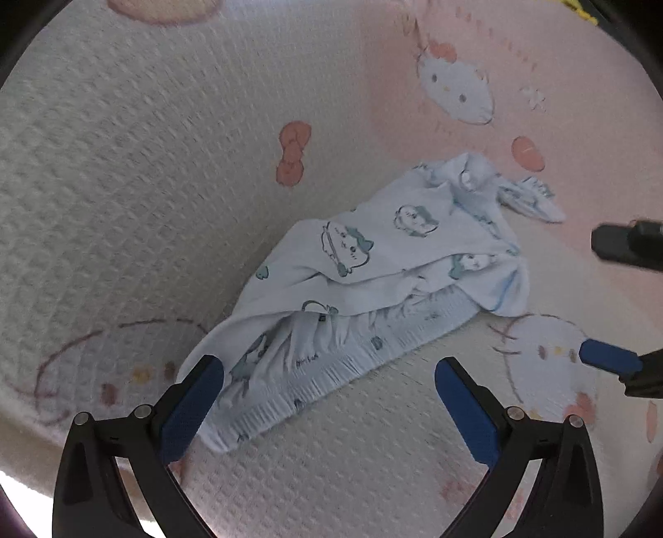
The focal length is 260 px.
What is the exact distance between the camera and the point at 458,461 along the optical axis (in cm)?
12.2

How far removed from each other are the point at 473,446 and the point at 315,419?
0.112 meters

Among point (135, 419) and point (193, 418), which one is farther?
point (193, 418)

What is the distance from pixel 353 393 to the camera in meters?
0.165

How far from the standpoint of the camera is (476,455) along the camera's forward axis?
0.204 feet

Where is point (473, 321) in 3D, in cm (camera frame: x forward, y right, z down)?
(19.2, 12.4, 3.8)

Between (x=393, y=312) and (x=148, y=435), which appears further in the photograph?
(x=393, y=312)

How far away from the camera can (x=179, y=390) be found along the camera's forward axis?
0.250 feet

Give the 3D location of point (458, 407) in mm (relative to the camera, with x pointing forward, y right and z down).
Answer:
(83, 52, 52)

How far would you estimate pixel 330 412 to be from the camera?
15.7cm

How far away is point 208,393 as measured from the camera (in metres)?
0.091

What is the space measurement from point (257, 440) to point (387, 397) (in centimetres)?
9.5

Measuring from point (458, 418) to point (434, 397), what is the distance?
85mm

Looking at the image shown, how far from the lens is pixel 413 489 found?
0.113 m

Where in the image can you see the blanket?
(124,186)

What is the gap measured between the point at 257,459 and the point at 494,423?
0.480 ft

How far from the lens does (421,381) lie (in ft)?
0.544

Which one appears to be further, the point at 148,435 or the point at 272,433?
the point at 272,433

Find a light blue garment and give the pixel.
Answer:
[373, 265]
